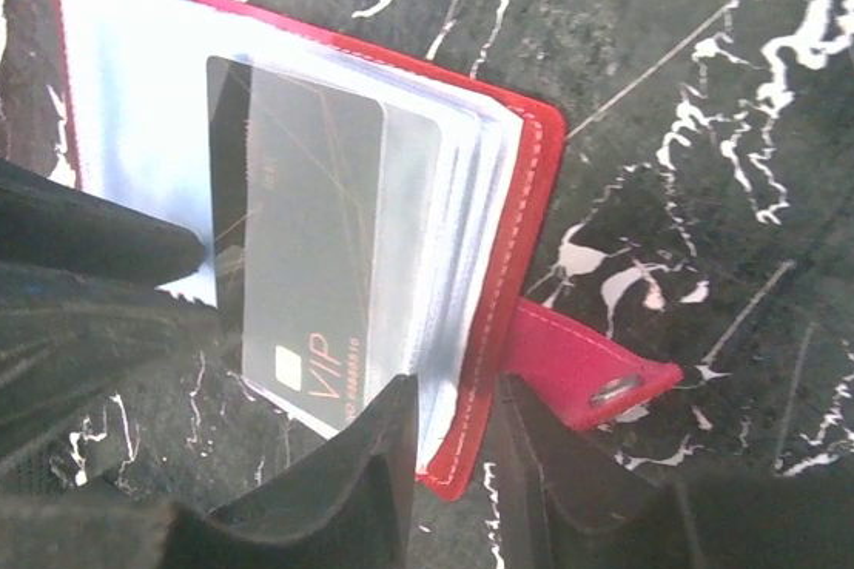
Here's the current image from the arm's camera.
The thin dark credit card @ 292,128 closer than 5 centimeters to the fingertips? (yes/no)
no
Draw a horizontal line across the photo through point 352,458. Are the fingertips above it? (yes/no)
yes
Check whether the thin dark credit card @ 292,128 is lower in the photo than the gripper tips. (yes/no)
no
